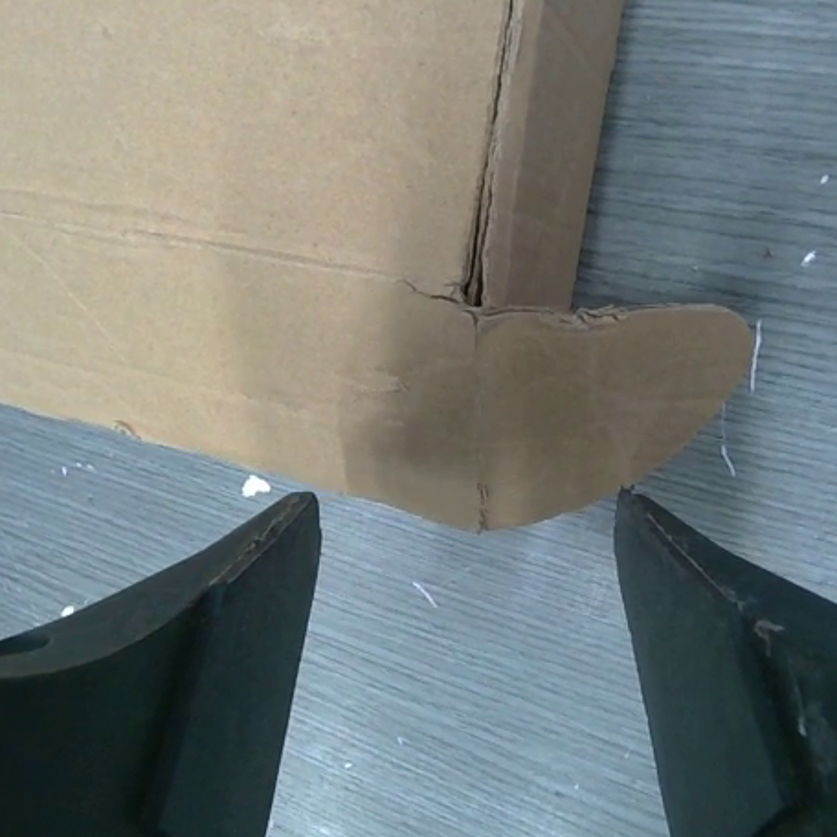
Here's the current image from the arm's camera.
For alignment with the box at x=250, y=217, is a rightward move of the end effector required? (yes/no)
No.
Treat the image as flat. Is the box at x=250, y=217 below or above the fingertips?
Above.
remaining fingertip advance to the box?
0.041 m.
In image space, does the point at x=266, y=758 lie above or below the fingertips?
Below.
